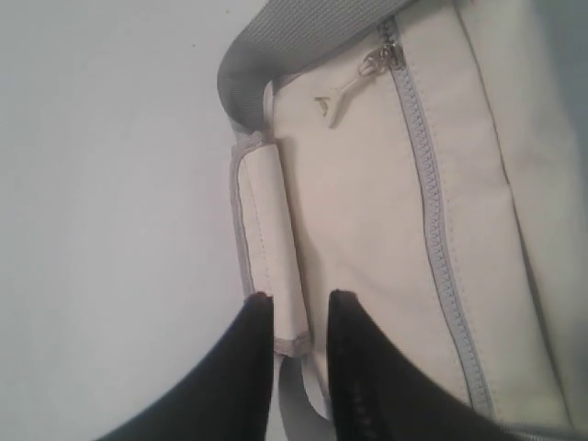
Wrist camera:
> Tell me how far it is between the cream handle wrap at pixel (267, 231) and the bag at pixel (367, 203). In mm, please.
59 mm
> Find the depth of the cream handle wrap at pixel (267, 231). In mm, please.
255 mm
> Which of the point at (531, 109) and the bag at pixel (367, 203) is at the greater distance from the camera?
the bag at pixel (367, 203)
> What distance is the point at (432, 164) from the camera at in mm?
210 mm
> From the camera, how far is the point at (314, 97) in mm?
250 mm
